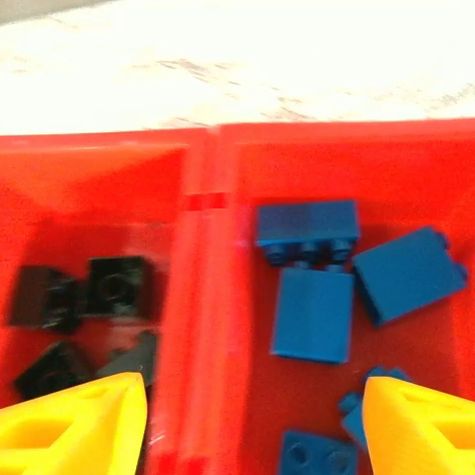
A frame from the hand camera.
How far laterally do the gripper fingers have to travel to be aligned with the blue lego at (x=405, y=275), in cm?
right: 6.5 centimeters
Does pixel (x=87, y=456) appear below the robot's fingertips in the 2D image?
yes
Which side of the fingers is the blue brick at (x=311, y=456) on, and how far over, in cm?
right: 2.3 centimeters
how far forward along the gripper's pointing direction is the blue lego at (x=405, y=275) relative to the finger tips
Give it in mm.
approx. 82 millimeters
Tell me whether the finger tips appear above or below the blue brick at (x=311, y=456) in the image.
above
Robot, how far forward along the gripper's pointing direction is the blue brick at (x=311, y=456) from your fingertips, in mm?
approx. 42 millimeters
